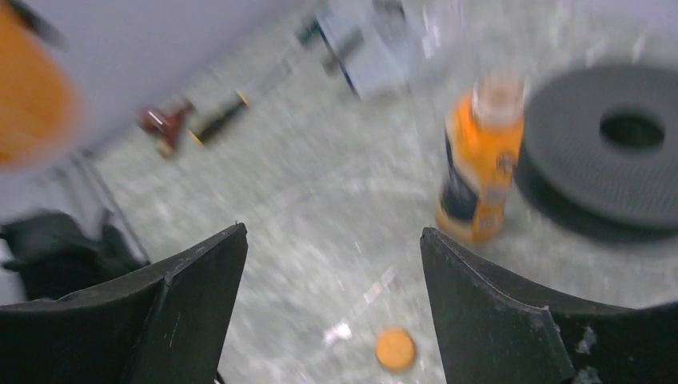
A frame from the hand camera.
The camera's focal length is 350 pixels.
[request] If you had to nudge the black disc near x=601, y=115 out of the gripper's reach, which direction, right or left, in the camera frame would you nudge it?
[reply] right
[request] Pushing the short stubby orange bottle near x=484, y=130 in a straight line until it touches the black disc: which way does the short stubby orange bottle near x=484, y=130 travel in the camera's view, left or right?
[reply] right
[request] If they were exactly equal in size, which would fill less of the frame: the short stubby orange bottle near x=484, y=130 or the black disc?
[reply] the black disc
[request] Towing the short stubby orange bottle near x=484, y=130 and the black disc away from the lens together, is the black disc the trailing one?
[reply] no
